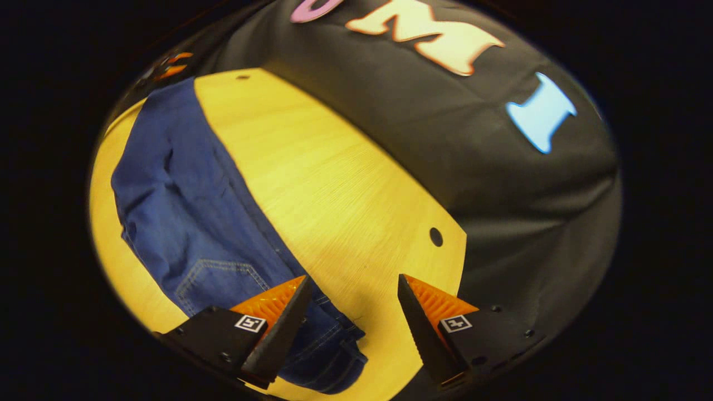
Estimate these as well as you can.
**Can you tell if the surface at (381, 233) is closer to the camera than the surface at (363, 258)?
A: Yes B: No**
B

**Distance of the surface at (475, 318) from the lens?
A: 22.1cm B: 9.2cm C: 5.9cm D: 14.3cm**
C

**Between the surface at (250, 316) and the surface at (384, 205), which is at greater depth?
A: the surface at (384, 205) B: the surface at (250, 316)**
A

